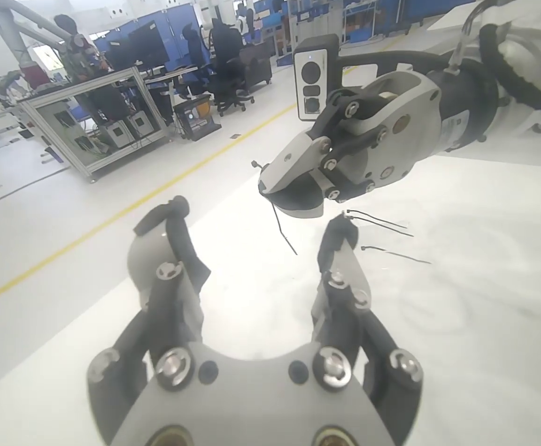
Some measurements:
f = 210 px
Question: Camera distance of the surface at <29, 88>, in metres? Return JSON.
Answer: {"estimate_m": 2.157}

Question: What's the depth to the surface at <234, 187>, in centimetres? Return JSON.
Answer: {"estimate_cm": 173.2}

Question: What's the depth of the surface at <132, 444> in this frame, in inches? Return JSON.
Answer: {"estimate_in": 1.8}

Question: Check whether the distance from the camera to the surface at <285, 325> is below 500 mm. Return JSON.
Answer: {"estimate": true}

